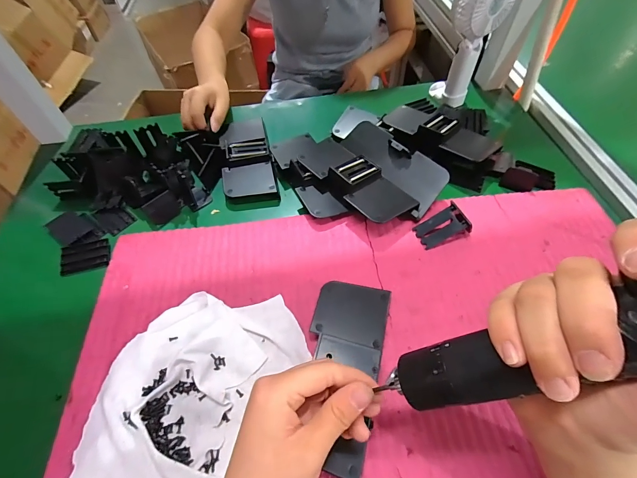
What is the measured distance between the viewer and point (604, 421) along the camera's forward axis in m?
0.15

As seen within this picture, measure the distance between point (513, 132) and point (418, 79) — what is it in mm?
1398

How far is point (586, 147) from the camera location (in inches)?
19.12

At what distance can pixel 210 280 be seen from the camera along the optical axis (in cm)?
37.1

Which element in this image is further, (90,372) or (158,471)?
(90,372)

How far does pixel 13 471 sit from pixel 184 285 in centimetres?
25.8

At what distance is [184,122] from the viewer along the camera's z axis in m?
0.48

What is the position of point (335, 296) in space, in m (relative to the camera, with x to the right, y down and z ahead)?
(0.018, 0.059, 0.333)

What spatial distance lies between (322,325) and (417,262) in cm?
13.9

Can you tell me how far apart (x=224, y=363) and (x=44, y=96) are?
0.47 meters

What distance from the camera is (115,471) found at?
0.874 ft

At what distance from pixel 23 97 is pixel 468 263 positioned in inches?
24.35

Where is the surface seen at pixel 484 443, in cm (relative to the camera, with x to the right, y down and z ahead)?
(14.0, 17.3, 27.4)

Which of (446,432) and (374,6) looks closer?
(446,432)

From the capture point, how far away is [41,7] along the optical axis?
1.63m

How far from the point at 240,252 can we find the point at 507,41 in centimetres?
52.6

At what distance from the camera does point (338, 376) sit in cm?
21.9

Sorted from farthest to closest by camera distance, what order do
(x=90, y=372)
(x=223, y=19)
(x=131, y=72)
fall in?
(x=131, y=72), (x=223, y=19), (x=90, y=372)

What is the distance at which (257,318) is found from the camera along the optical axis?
13.32 inches

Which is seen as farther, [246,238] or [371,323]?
[246,238]

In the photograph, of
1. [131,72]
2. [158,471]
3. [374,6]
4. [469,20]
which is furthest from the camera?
[131,72]

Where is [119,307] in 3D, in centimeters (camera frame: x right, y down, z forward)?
(-21.5, 7.4, 35.1)

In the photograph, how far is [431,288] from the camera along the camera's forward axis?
1.166ft
